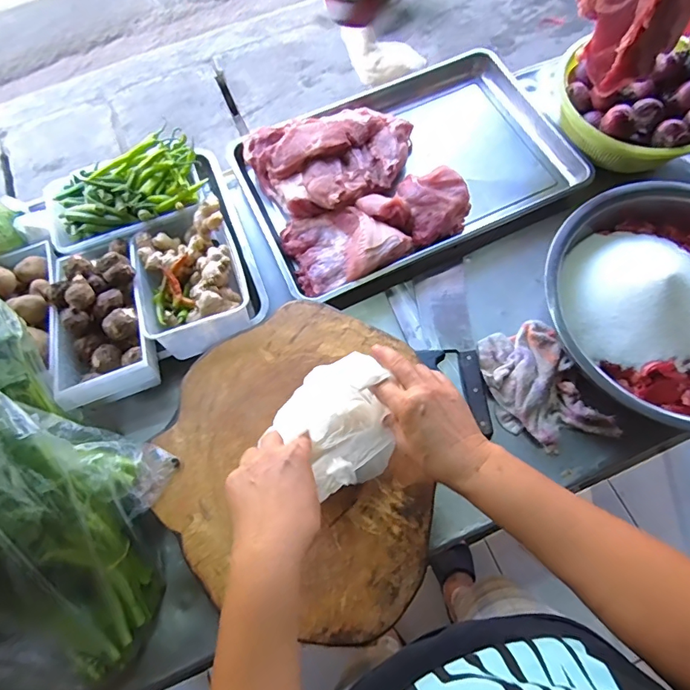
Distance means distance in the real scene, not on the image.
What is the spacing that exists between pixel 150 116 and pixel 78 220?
154.4cm

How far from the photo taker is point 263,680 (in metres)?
0.300

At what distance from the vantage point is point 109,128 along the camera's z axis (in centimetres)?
221.3

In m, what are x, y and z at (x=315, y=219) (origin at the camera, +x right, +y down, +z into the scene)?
(-0.052, -0.223, 0.806)

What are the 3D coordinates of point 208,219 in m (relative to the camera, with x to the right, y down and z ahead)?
(-0.222, -0.204, 0.741)

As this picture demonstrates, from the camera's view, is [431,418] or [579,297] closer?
[431,418]

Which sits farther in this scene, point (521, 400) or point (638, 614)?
point (521, 400)

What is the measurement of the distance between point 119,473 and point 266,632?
13.56 inches

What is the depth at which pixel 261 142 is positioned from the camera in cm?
82.1

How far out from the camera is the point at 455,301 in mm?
770

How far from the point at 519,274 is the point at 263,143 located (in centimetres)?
51.6

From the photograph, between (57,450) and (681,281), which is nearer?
(57,450)

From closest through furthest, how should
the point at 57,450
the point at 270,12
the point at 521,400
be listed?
1. the point at 57,450
2. the point at 521,400
3. the point at 270,12

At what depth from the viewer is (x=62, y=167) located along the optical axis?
6.421 ft

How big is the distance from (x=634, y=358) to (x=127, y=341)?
736mm

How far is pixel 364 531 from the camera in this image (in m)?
0.564

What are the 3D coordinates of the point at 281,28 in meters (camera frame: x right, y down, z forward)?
(-0.283, -1.403, 2.017)

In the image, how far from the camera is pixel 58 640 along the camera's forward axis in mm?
528

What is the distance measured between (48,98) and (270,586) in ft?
8.840

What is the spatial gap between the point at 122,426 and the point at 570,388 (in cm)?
69.1

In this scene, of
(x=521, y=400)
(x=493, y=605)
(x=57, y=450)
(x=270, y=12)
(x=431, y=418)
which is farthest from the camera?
(x=270, y=12)

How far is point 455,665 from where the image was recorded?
316 millimetres

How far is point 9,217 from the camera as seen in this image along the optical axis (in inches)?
30.43
